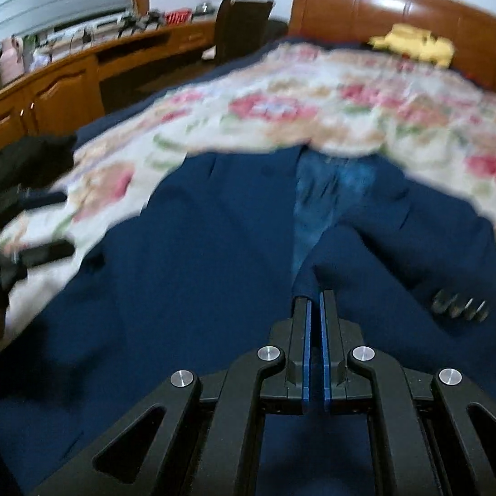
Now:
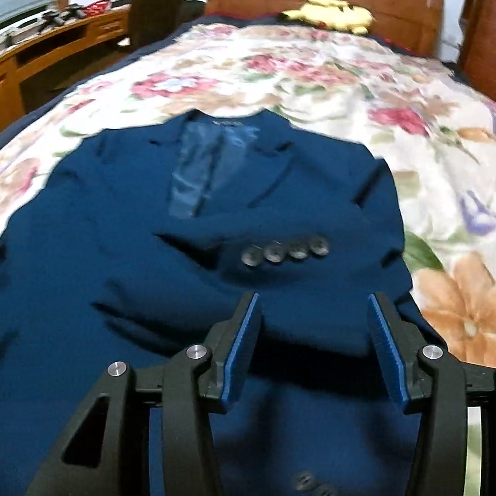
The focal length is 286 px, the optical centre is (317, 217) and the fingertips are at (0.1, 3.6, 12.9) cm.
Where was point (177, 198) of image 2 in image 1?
[300, 237]
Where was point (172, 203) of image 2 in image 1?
[295, 241]
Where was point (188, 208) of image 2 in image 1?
[310, 248]
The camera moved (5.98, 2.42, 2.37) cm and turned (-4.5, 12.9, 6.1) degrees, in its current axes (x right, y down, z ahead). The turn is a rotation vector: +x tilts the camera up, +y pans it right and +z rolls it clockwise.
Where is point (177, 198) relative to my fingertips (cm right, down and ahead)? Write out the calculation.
In image 1: (300, 237)
Lens distortion: too large to triangulate
Depth by eye ~ 29.5 cm
Right of the camera ~ -15.8 cm
Down from the camera ~ -2.1 cm
Offset = (right, down, depth) - fingertips = (-15.8, -2.1, 29.5) - (0.1, 3.6, 12.9) = (-15.9, -5.7, 16.6) cm
Between the fingers? no
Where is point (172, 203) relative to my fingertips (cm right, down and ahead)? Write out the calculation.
In image 1: (295, 241)
Lens distortion: too large to triangulate
Depth by eye ~ 28.7 cm
Right of the camera ~ -16.0 cm
Down from the camera ~ -1.6 cm
Offset = (right, down, depth) - fingertips = (-16.0, -1.6, 28.7) - (0.1, 3.6, 12.9) = (-16.1, -5.2, 15.8) cm
Between the fingers? no
